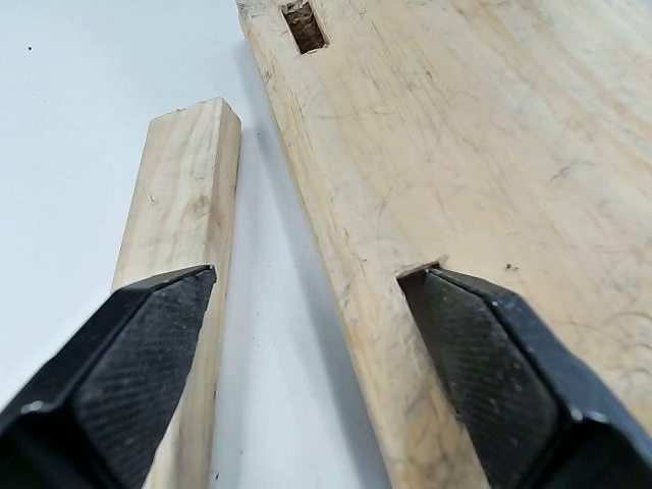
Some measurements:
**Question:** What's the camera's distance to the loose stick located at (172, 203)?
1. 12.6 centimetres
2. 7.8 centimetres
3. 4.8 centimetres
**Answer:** 1

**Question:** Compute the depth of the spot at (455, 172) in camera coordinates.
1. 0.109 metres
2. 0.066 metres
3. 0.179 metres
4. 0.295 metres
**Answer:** 1

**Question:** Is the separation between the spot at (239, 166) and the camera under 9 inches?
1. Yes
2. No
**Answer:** 1

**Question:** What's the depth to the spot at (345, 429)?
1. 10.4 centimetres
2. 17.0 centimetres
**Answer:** 1

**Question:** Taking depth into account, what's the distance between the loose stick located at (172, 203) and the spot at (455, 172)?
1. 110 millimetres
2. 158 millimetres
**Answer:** 1

